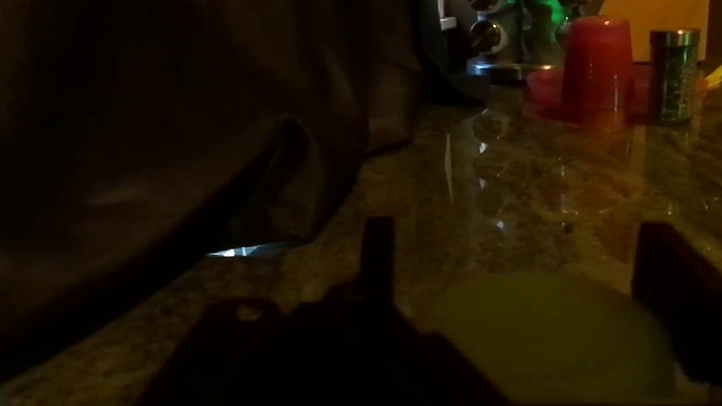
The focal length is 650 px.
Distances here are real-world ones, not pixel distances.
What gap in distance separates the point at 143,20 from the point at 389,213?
0.727 ft

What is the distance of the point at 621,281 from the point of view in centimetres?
33.1

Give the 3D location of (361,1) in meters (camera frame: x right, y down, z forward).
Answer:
(0.002, -0.246, 0.789)

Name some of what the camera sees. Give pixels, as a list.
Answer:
- green cup [548, 336]

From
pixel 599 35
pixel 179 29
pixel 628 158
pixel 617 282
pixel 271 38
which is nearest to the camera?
pixel 617 282

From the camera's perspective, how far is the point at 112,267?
1.073ft

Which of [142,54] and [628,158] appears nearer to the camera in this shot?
[142,54]

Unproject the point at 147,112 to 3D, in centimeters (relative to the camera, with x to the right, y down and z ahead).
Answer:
(-14.0, -6.0, 43.7)

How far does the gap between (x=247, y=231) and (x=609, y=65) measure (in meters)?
0.418

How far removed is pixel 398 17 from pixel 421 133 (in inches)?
8.65

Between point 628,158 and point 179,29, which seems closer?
point 179,29

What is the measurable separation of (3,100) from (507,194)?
12.74 inches

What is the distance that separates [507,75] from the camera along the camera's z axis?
3.008 feet

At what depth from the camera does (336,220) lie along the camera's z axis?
17.82 inches

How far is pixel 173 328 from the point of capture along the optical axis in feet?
1.073

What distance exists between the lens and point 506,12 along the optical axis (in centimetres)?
89.7

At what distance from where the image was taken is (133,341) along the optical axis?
31.9cm

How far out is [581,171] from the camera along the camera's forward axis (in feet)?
1.678
